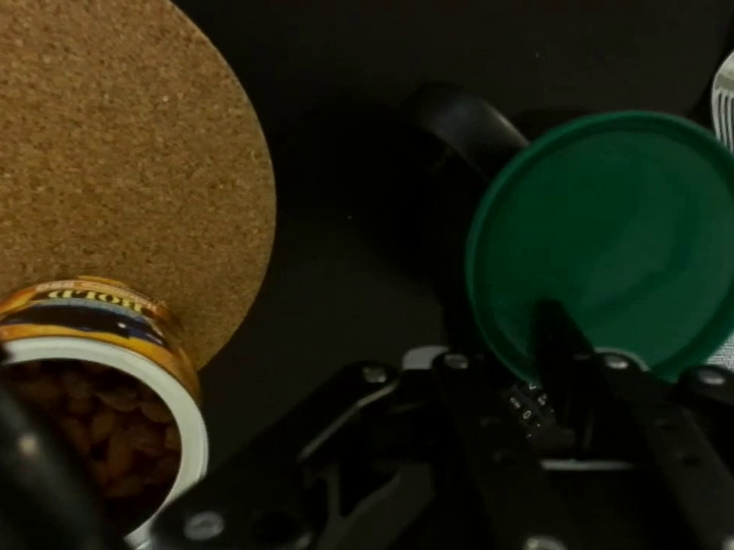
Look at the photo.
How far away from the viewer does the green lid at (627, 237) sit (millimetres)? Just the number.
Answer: 166
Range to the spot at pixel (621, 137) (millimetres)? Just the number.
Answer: 154
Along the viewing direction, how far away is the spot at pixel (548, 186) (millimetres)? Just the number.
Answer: 157
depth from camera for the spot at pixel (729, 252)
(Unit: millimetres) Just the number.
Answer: 168
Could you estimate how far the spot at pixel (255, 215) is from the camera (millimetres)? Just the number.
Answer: 233
